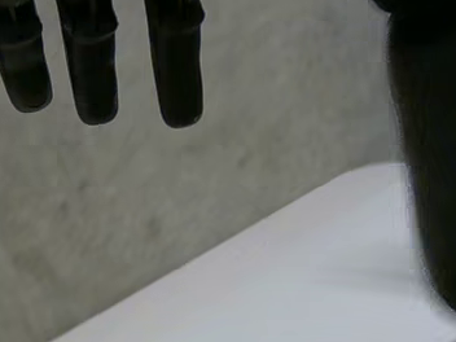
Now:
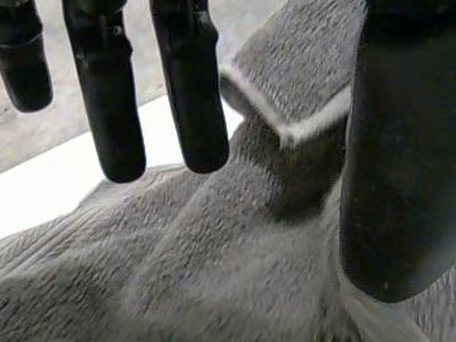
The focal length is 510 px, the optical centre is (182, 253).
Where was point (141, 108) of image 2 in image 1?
[277, 215]
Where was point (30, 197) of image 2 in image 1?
[187, 324]
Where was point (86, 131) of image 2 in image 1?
[223, 240]
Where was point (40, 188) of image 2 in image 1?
[195, 313]
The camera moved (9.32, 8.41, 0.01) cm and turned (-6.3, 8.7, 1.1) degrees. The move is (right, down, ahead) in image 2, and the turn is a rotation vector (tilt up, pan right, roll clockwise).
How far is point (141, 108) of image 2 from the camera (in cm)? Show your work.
Same point in image 1: (277, 215)
Lens distortion: small
Corrected for the turn = (277, 215) rotated by (6.3, -8.7, -1.1) degrees = (198, 158)
Shift in x = 198 − 141 = 57 px
Pixels from centre = 198 − 182 = 16 px
Depth = (focal length × move right − pixels from centre × move ahead) ÷ shift = (510 × 9.32 − 16 × 0.01) ÷ 57 = (4753.2 − 0.16) ÷ 57 = 4753.04 ÷ 57 = 83.4 cm
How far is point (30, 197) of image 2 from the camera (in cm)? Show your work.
Same point in image 1: (187, 324)
Lens distortion: small
Corrected for the turn = (187, 324) rotated by (6.3, -8.7, -1.1) degrees = (110, 268)
Shift in x = 110 − 30 = 80 px
Pixels from centre = 110 − 182 = -72 px
Depth = (focal length × move right − pixels from centre × move ahead) ÷ shift = (510 × 9.32 − (-72) × 0.01) ÷ 80 = (4753.2 − (-0.72)) ÷ 80 = 4753.92 ÷ 80 = 59.4 cm
